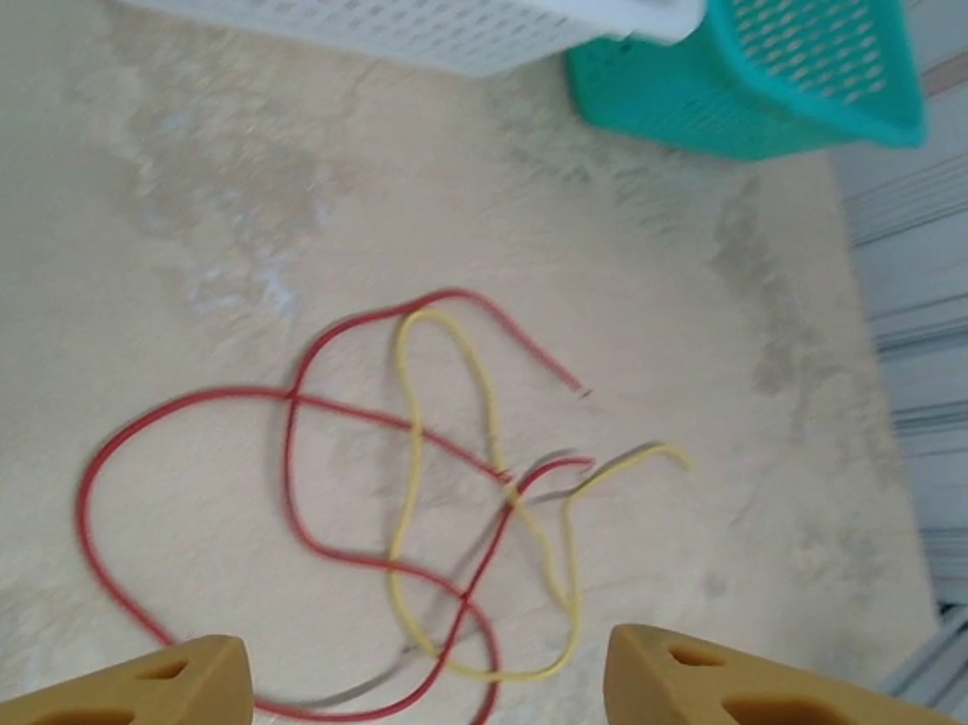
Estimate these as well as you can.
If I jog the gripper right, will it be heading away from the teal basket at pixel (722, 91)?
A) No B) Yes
A
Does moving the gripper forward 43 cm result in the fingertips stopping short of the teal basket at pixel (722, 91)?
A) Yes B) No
B
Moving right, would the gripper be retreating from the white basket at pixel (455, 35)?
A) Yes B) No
B
